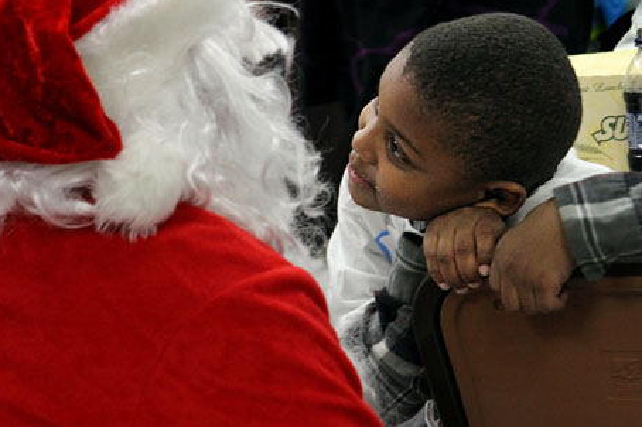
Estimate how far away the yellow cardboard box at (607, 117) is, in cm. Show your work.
Endpoints: (622, 50), (614, 170)
Physical size ≈ 12.8 cm
Apparent size = √((622 - 614)² + (170 - 50)²) = 120 px
Focal length ≈ 2460 px
Depth = focal length × physical size / apparent size = 2460 × 12.8 / 120 = 262.4 cm
